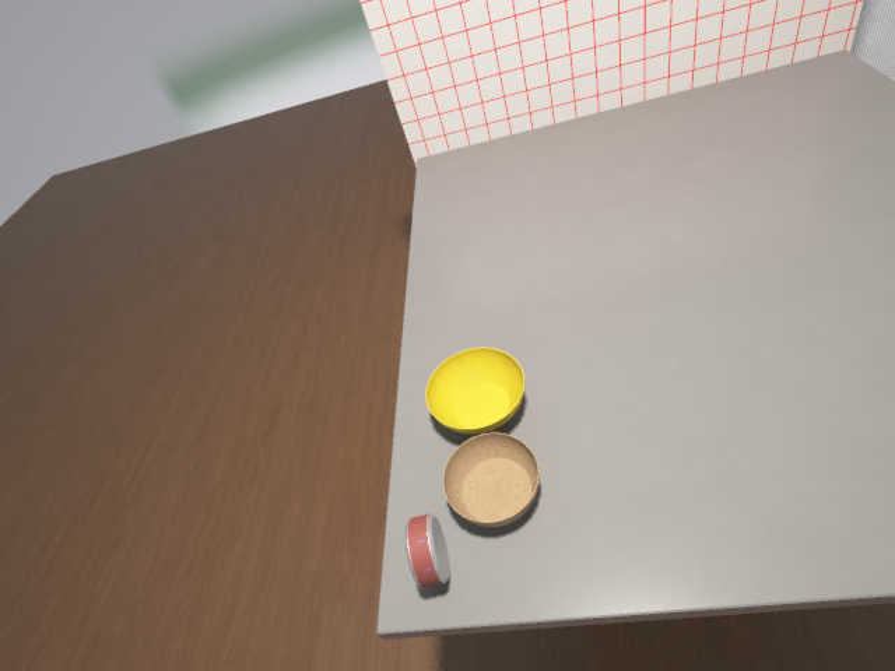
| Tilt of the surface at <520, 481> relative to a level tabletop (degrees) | 1 |
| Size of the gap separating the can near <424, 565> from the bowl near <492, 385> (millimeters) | 129 |
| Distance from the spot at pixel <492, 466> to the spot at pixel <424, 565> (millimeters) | 188 |
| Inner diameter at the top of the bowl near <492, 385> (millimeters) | 154 |
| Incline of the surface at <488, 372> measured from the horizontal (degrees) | 47 |
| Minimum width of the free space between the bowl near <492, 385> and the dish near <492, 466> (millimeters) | 7 |
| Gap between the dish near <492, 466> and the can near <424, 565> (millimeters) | 24 |
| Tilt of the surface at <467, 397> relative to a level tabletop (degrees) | 1 |
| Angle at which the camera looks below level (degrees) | 44 |
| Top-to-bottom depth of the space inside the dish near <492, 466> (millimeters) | 43 |
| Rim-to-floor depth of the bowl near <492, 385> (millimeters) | 51 |
